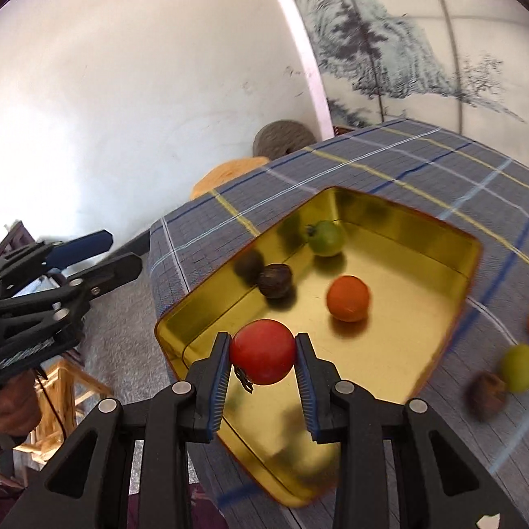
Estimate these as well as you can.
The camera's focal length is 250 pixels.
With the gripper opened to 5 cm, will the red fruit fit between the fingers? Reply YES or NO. YES
